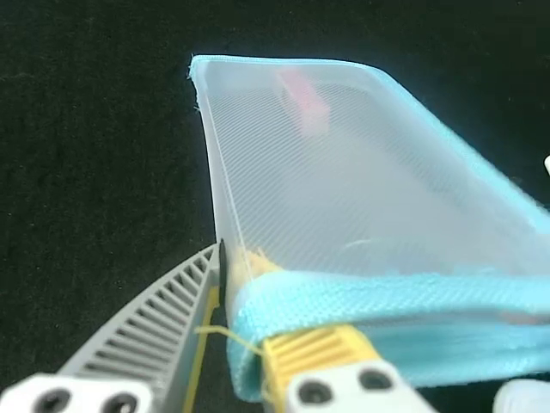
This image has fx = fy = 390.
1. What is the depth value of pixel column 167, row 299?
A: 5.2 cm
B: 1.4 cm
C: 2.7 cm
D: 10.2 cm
D
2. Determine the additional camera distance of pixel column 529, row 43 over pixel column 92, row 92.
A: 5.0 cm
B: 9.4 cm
A
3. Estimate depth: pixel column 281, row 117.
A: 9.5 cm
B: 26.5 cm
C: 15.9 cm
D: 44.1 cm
B
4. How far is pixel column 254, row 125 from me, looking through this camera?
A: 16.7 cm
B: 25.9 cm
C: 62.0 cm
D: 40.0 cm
B
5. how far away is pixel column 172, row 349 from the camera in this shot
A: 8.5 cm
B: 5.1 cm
A
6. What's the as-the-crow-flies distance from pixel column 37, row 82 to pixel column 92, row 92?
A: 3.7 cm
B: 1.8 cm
A
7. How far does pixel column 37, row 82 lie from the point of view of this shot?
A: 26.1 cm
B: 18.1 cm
A
